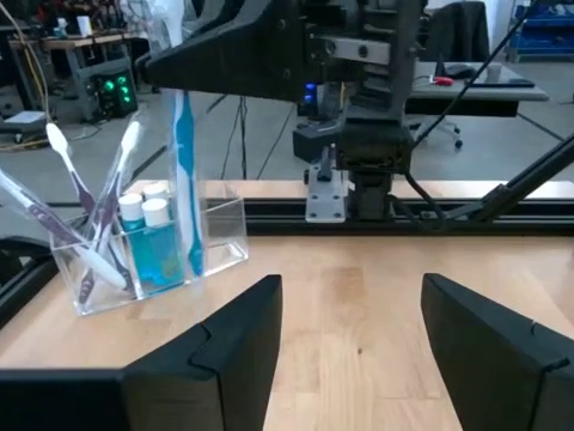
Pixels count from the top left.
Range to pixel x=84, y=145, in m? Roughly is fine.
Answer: Pixel x=84, y=145 sits about 3.62 m away.
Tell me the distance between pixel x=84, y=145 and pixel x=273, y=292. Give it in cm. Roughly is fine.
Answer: 403 cm or so.
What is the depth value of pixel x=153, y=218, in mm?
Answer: It's about 378 mm away.
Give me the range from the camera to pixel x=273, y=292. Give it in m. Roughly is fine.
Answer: That's 0.09 m.
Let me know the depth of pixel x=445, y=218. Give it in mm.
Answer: Pixel x=445, y=218 sits about 469 mm away.
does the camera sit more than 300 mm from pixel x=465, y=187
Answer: Yes.
